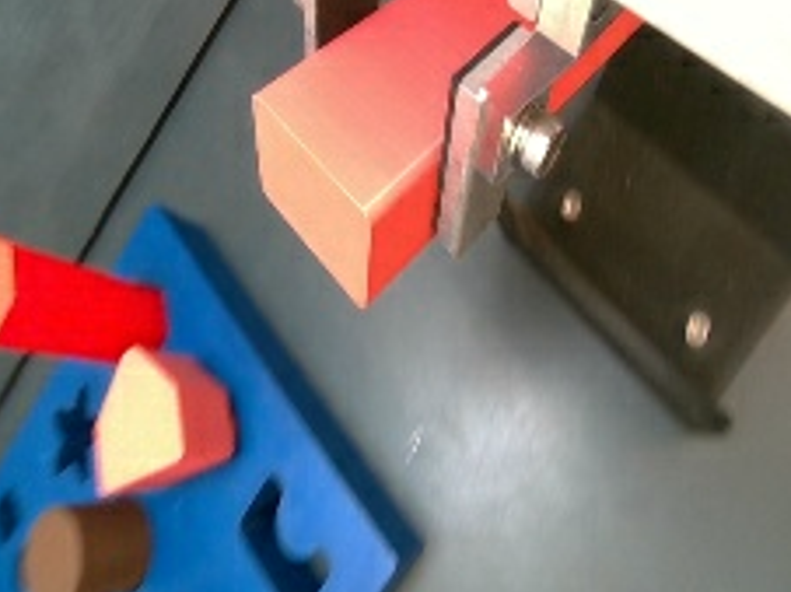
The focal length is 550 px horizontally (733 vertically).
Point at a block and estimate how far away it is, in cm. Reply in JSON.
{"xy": [166, 418], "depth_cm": 26.4}
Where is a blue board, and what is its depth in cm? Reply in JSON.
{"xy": [278, 558], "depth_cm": 30.8}
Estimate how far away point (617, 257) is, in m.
0.286
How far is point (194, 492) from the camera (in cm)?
31.1
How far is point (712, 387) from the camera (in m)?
0.260
